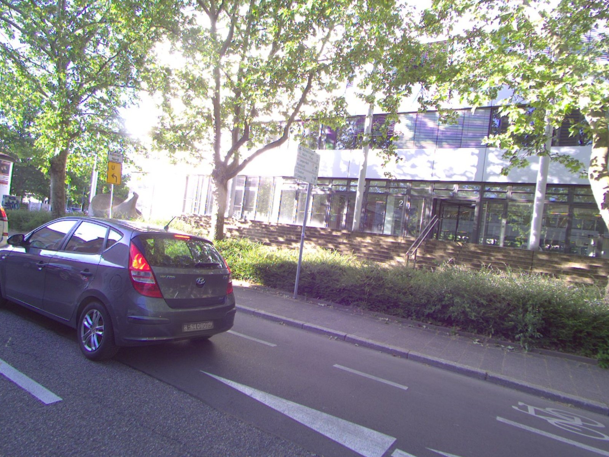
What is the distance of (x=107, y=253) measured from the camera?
4091 millimetres

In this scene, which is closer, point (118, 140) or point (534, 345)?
point (534, 345)

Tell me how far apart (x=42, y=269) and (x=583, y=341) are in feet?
28.0

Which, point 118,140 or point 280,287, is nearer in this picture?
point 280,287

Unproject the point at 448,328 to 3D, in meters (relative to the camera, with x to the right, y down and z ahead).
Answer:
(2.94, 1.97, 7.71)

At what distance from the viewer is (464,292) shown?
7.75 m

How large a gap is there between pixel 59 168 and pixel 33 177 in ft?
125

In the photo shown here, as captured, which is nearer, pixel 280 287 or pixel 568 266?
pixel 280 287

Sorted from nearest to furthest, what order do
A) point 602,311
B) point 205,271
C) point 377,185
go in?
point 205,271 → point 602,311 → point 377,185

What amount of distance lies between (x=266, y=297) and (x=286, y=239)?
9300 millimetres

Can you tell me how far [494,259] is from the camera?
14.3 metres

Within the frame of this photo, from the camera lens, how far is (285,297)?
935 cm

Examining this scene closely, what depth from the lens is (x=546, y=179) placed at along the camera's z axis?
1469cm

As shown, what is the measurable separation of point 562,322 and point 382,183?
20942 mm

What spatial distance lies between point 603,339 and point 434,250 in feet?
29.3

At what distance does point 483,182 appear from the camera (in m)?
19.4

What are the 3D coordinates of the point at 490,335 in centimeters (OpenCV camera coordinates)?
(358, 199, 726)

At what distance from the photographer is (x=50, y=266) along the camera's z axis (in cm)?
437

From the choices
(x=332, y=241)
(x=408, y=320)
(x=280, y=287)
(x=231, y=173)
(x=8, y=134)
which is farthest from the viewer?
(x=8, y=134)

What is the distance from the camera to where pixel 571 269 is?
1304 cm

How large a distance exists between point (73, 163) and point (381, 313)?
56.9 feet

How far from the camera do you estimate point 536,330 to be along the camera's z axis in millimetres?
6903

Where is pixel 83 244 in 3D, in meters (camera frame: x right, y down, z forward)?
(-2.94, 0.20, 4.92)
